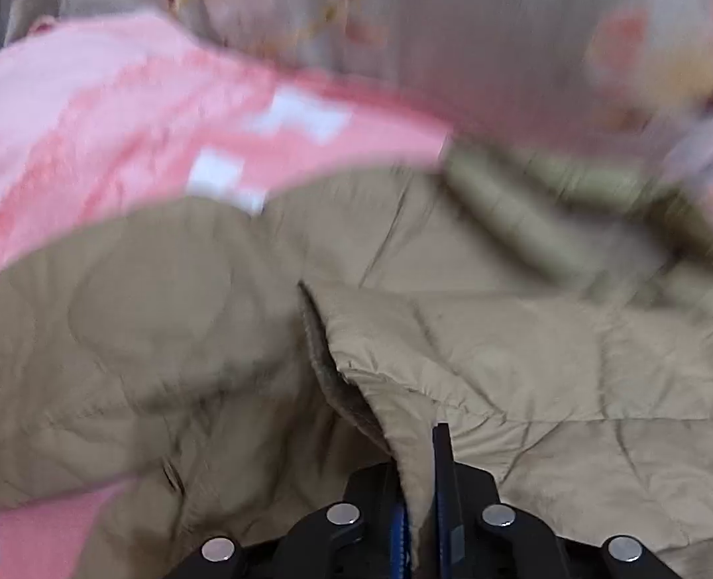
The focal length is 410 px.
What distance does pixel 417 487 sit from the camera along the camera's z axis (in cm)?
8.5

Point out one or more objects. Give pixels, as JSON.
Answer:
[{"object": "pink fleece blanket", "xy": [91, 118]}, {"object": "large tan quilted jacket", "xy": [554, 376]}]

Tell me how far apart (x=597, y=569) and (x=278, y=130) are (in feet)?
1.190

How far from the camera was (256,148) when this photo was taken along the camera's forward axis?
318 mm

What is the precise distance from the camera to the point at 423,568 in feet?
0.236

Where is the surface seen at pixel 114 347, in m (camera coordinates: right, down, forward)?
(-0.113, 0.023, 0.164)

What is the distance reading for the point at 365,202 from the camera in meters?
0.258

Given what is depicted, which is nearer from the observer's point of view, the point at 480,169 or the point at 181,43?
the point at 480,169

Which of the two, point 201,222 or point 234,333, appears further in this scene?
point 201,222

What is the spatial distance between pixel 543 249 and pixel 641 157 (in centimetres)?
23.5

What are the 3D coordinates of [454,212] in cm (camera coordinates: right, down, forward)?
(6.5, -5.3, 26.5)

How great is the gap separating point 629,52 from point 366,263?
0.296 meters

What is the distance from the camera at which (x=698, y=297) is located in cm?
22.6

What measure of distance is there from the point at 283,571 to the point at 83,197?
299mm

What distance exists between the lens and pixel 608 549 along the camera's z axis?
2.08 inches

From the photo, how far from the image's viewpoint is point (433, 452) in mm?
97

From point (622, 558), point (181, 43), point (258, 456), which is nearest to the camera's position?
point (622, 558)

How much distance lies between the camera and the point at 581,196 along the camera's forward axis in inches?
10.26
